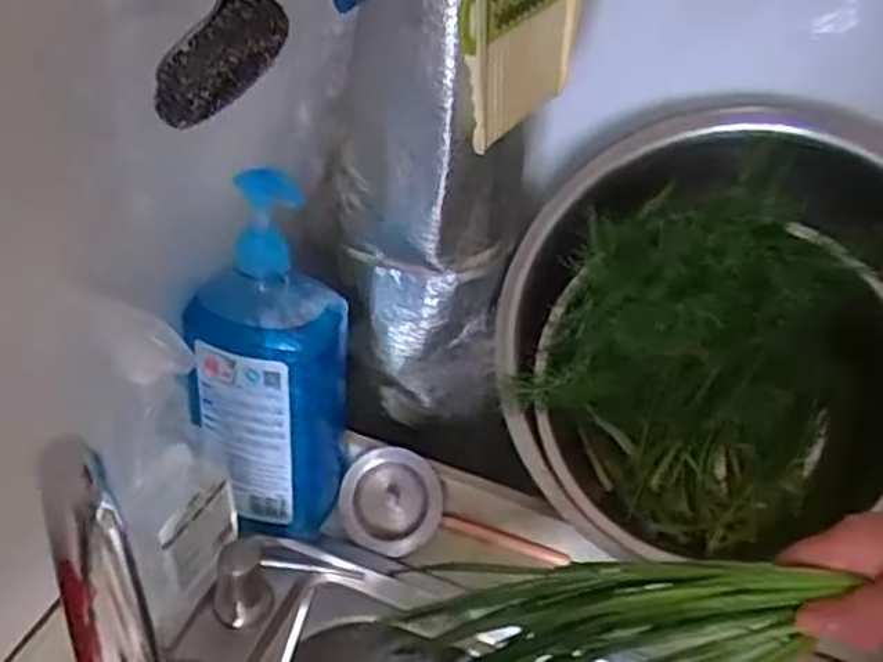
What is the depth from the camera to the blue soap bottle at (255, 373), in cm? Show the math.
Opposite edges: (269, 167), (260, 532)
True size across the line of sight ≈ 26.3 cm
Size in the image = √((269 − 260)² + (532 − 167)²) = 365 px
Focal length ≈ 840 px
Distance from the camera = focal length × true size ÷ size in the image = 840 × 26.3 ÷ 365 = 60.5 cm
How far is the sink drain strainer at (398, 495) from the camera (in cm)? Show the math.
Opposite edges: (391, 446), (391, 557)
True size across the line of sight ≈ 9.0 cm
Size in the image = 557 − 446 = 111 px
Distance from the camera = focal length × true size ÷ size in the image = 840 × 9.0 ÷ 111 = 68.1 cm
